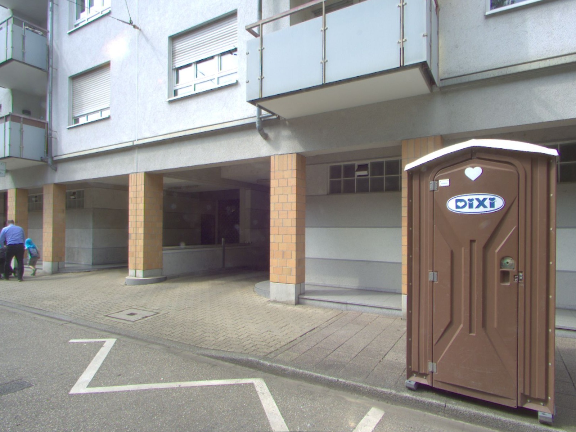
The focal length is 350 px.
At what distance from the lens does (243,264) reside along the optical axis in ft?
41.2

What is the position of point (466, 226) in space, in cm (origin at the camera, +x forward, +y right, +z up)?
(301, 152, -8)

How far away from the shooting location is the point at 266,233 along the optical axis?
1381cm

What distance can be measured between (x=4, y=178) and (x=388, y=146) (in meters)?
14.4

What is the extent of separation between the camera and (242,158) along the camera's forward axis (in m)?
7.47

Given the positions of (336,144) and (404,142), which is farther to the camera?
(336,144)

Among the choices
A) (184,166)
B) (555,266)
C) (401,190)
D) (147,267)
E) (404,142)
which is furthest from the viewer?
(147,267)

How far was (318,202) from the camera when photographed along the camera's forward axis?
26.1ft

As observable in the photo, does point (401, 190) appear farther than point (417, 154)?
Yes

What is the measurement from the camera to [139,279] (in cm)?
893

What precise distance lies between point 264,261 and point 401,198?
7.60 m

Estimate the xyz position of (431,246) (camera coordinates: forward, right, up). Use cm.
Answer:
(318, 129, -27)

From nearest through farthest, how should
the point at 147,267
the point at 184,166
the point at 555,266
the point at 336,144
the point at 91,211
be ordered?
the point at 555,266 < the point at 336,144 < the point at 184,166 < the point at 147,267 < the point at 91,211

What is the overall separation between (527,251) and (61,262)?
42.2 feet

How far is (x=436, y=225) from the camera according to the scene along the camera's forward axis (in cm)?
315

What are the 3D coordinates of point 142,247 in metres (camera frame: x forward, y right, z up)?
(9.07, -3.72, -0.77)

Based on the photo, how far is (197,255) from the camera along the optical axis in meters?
10.7

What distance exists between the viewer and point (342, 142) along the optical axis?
248 inches

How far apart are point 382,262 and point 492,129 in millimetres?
3117

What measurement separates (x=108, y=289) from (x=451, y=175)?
8.00 m

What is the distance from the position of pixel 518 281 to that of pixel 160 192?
8584 mm

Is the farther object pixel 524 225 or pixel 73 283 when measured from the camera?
pixel 73 283

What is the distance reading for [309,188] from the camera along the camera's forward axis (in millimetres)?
8109
